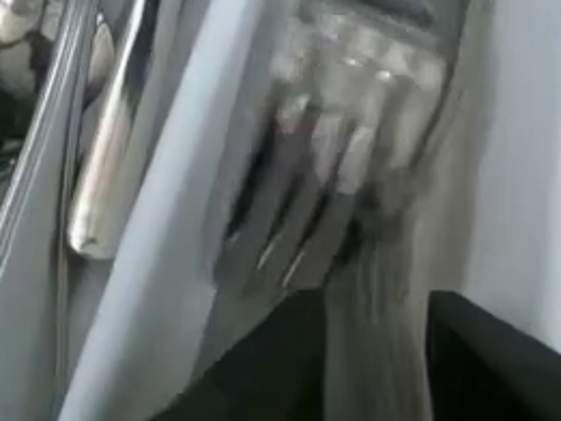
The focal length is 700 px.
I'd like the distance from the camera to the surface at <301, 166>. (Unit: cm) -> 12.5cm from the camera.
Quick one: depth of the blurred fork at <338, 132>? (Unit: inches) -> The depth is 4.8in.
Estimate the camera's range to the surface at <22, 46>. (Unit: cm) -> Looks like 12.7cm.
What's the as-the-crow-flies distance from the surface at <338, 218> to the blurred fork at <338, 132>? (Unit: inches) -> Around 0.6in.
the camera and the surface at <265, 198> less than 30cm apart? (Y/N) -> Y
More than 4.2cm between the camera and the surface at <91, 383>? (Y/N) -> Y
